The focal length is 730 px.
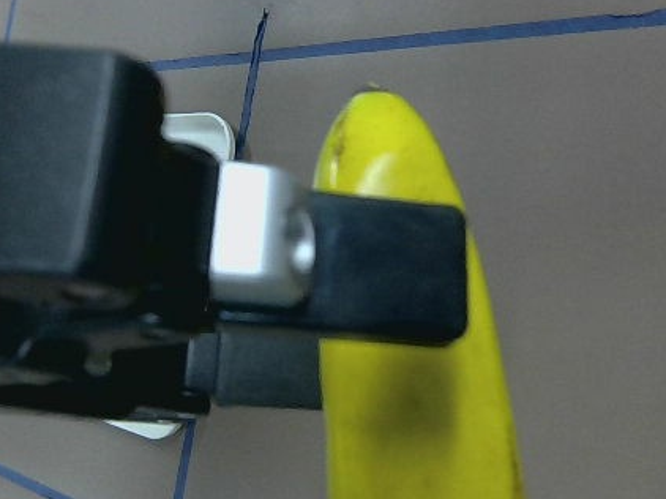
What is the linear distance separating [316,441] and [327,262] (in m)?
0.42

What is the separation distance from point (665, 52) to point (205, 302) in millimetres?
382

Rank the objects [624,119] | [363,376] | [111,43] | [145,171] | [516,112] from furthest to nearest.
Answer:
[111,43]
[516,112]
[624,119]
[363,376]
[145,171]

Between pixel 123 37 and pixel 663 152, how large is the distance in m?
0.52

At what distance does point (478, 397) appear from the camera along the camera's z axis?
129 millimetres

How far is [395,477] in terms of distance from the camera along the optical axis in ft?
0.42

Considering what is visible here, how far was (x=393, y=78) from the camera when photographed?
0.51 meters

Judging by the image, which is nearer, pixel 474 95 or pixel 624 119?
pixel 624 119

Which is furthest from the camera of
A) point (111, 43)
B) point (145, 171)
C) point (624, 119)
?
point (111, 43)

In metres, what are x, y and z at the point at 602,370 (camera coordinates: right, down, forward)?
(0.149, 0.067, 0.398)

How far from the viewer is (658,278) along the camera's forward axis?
0.39m

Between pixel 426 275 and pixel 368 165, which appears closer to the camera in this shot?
pixel 426 275

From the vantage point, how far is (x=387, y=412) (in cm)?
13.1

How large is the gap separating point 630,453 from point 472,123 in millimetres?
221

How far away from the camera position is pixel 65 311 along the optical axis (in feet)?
0.36

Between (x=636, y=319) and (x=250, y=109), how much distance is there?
34.5 centimetres

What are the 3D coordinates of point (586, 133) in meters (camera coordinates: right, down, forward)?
(0.149, -0.068, 0.424)

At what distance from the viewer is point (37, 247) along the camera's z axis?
0.284 feet

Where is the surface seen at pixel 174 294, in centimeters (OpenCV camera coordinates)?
(-2.2, 0.6, 10.1)

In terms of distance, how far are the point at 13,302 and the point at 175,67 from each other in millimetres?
576

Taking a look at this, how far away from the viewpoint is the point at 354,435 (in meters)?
0.13

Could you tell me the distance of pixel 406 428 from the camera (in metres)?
0.13

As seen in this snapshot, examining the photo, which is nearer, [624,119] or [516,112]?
[624,119]
